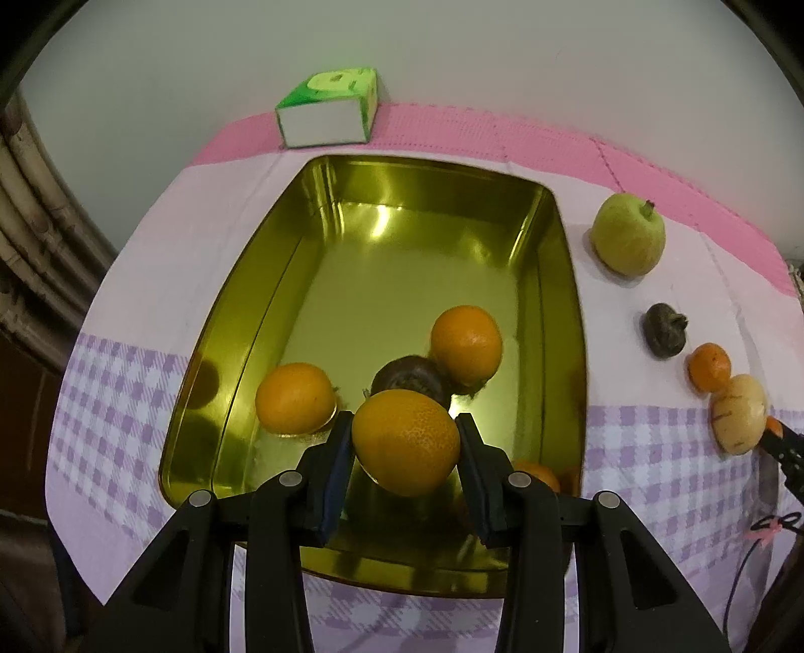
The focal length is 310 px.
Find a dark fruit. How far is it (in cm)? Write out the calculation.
Position in the image: (408, 378)
Opposite edges: (377, 372), (452, 387)
Size in pixels = √((452 - 377)² + (387 - 372)²) = 76 px
True size ≈ 3.6 cm
Distance from the camera = focal length × true size / size in pixels = 310 × 3.6 / 76 = 14.7 cm
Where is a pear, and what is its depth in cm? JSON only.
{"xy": [628, 234], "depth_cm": 16.9}
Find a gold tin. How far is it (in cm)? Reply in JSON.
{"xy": [322, 236], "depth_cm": 21.2}
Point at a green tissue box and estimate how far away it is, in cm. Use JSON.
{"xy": [329, 108], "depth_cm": 24.2}
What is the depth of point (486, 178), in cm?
18.7
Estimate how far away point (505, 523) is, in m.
0.065
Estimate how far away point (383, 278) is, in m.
0.196
